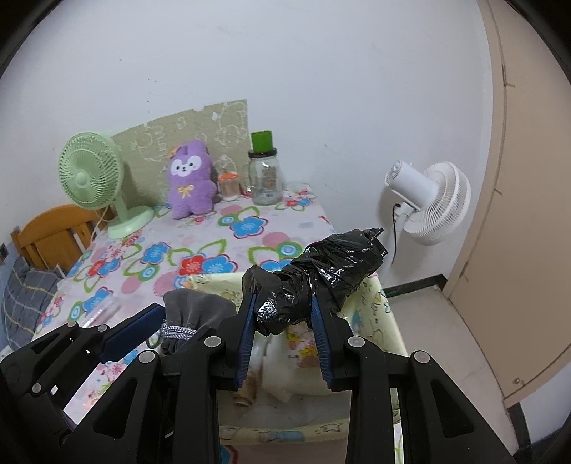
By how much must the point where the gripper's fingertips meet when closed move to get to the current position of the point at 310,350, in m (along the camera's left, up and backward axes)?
(-0.023, -0.060, -0.054)

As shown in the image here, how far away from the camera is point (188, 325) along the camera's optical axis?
12.3 cm

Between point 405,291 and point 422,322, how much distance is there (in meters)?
0.229

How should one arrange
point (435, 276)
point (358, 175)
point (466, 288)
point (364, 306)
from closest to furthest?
point (364, 306)
point (358, 175)
point (466, 288)
point (435, 276)

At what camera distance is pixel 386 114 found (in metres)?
0.569

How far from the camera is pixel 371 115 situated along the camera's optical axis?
574 millimetres

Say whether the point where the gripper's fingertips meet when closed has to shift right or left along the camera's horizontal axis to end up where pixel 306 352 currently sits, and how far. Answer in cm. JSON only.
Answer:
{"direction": "right", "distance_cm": 2.0}

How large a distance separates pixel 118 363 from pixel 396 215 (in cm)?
76.5

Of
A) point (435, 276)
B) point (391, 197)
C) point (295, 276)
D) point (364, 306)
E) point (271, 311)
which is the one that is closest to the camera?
point (271, 311)

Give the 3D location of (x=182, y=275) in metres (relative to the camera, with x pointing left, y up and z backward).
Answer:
(0.183, -0.055, -0.368)

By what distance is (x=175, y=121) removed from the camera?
1.716 feet

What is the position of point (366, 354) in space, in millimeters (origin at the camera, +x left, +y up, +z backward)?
(-30, -40, -70)

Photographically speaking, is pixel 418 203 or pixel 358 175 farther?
pixel 358 175

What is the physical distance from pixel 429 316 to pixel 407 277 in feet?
0.918

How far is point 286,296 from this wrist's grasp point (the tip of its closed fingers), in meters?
0.019

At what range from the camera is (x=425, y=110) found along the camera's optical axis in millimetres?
552

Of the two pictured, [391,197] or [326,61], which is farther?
[391,197]

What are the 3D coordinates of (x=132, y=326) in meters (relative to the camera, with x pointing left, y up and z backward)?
(0.090, -0.049, -0.102)

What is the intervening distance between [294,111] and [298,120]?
0.030m

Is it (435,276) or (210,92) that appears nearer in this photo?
(210,92)

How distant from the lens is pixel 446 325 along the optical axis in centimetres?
94.2

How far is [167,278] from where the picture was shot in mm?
362

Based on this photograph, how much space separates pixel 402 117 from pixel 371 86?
154 millimetres

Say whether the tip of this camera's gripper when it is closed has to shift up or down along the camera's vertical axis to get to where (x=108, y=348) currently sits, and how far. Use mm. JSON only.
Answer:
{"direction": "down", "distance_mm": 21}

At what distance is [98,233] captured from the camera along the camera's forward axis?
0.661m

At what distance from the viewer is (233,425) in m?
0.164

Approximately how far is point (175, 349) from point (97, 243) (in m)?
0.642
